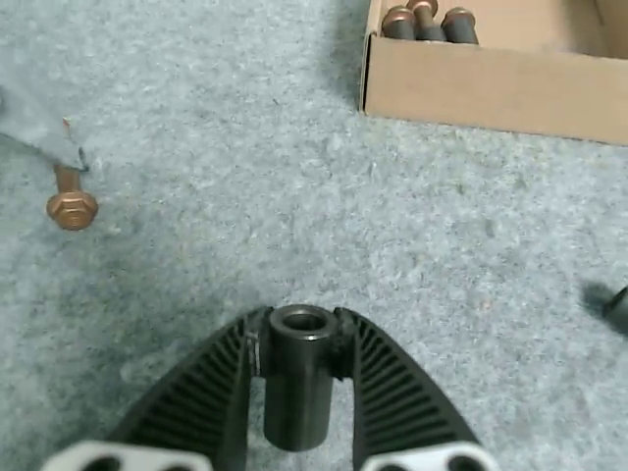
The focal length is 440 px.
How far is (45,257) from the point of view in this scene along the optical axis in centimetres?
20.0

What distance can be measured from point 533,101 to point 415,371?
0.583 ft

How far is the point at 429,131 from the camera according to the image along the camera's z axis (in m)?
0.240

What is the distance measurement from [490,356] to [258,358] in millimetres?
108

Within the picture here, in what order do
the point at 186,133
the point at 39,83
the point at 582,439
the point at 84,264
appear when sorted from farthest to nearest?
the point at 39,83 → the point at 186,133 → the point at 84,264 → the point at 582,439

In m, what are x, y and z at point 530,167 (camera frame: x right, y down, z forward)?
(0.105, -0.035, 0.227)

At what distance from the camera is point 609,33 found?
0.276 metres

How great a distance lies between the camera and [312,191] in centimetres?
21.9

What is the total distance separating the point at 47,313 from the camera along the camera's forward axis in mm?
186

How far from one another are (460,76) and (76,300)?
0.202 m

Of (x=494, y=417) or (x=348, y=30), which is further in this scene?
(x=348, y=30)

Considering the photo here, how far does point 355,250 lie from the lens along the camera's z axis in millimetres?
201

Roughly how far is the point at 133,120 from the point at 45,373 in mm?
138

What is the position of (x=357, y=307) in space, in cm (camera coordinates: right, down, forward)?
(1.4, 3.0, 18.7)

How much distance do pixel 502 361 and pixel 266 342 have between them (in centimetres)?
10.9

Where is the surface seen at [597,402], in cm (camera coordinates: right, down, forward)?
(10.2, 6.3, 16.7)

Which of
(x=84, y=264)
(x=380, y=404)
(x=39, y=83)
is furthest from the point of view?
(x=39, y=83)

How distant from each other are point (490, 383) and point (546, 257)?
0.215ft

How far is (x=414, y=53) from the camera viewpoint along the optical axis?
0.208 metres

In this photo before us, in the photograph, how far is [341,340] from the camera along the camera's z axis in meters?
0.114

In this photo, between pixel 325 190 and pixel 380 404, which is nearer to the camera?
pixel 380 404

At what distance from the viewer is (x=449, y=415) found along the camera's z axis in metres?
0.084

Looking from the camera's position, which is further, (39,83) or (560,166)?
(39,83)
